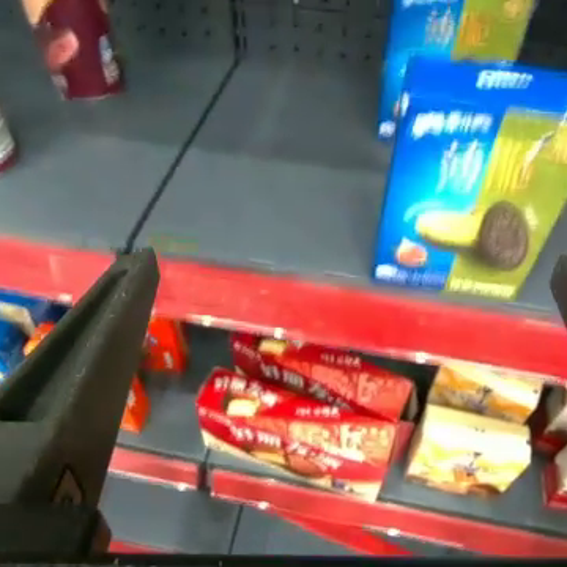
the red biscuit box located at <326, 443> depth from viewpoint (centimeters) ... 58.3
